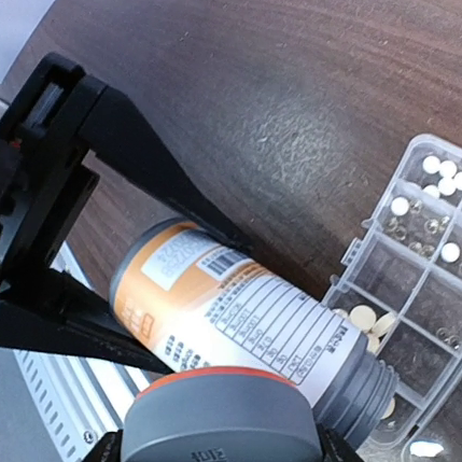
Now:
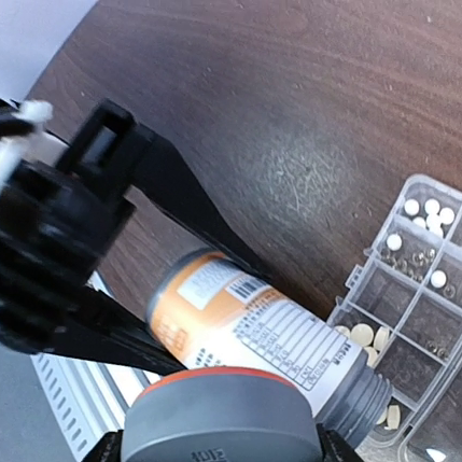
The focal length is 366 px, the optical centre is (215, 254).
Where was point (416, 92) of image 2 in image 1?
[414, 46]
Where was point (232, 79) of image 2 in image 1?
[210, 41]
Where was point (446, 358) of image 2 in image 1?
[457, 346]
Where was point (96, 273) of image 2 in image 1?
[70, 256]
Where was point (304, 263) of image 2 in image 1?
[292, 240]
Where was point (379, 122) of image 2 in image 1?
[374, 79]
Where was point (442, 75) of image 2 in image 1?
[443, 29]
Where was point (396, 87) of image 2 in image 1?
[392, 42]
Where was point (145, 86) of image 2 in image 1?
[121, 56]
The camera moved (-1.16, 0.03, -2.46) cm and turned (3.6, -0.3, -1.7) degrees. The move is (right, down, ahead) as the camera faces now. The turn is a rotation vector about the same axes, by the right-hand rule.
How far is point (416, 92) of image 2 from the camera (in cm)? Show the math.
Match in image 1: (414, 46)
Lens distortion: too large to triangulate
Depth ~ 18.9 cm
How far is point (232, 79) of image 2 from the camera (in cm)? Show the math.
Match in image 1: (210, 41)
Lens distortion: too large to triangulate
Depth ~ 27.4 cm
